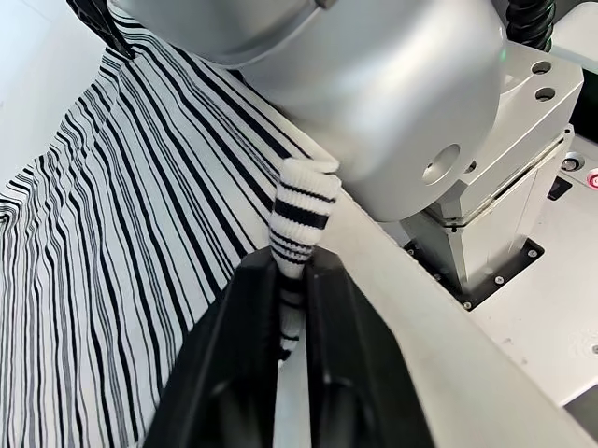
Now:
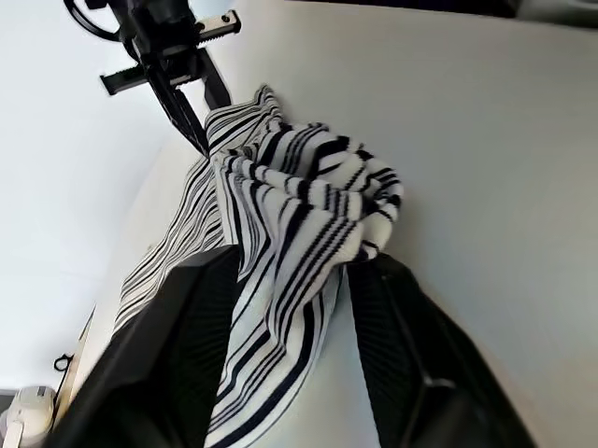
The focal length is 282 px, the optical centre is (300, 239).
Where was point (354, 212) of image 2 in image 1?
moved
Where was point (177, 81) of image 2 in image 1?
moved
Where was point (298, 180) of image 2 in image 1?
moved
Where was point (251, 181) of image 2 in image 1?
moved
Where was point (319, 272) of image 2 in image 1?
moved
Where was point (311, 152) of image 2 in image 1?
moved
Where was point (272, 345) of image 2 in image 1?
moved
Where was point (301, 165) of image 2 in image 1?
moved
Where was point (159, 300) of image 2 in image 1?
on the gripper
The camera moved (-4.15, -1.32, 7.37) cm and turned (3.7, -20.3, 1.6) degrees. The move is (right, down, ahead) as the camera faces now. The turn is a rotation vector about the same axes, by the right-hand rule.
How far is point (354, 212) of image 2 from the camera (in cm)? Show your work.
Match in image 1: it moved, so can't triangulate
Depth ≈ 8.2 cm
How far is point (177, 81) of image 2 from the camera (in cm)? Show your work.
Match in image 1: it moved, so can't triangulate
Depth ≈ 23.2 cm
